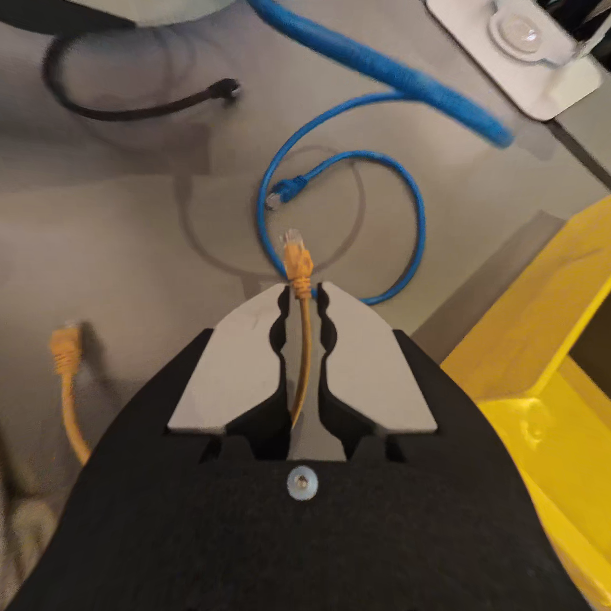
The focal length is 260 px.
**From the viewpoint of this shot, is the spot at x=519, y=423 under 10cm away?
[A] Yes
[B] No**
[B]

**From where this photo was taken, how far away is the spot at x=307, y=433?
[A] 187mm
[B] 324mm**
[A]

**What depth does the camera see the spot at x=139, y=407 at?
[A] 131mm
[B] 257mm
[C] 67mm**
[C]

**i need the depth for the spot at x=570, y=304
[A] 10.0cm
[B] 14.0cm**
[B]

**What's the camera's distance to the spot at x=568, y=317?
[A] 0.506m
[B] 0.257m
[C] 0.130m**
[C]

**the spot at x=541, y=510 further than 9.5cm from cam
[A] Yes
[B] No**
[A]

